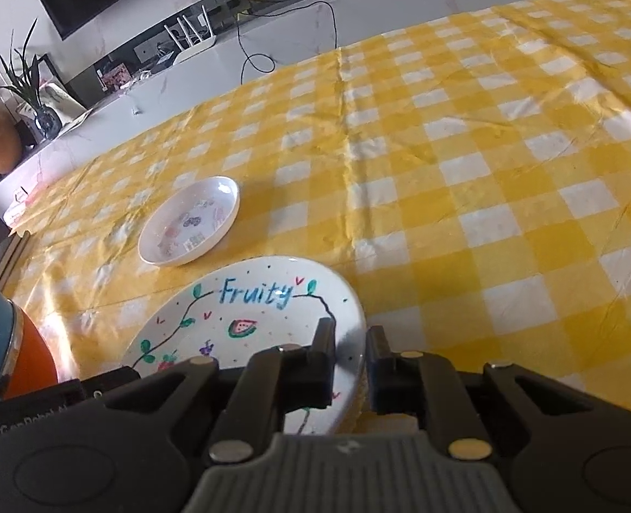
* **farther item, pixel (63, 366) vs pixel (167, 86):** pixel (167, 86)
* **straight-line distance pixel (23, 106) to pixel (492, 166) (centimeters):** 218
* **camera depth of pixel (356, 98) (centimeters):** 36
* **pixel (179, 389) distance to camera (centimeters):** 8
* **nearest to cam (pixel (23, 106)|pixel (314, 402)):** pixel (314, 402)
